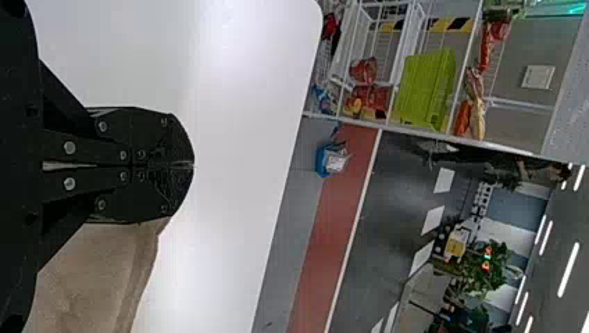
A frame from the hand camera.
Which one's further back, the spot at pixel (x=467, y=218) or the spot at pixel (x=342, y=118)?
spot at pixel (x=467, y=218)
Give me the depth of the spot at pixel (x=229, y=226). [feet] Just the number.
1.8
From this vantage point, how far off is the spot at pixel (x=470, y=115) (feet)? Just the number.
4.2
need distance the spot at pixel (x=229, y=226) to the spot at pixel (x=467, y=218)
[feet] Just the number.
39.4
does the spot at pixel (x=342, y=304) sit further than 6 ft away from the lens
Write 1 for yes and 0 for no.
1
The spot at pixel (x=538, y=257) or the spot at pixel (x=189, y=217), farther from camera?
spot at pixel (x=538, y=257)
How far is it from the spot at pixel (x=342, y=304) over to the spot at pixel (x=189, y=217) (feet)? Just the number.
11.1
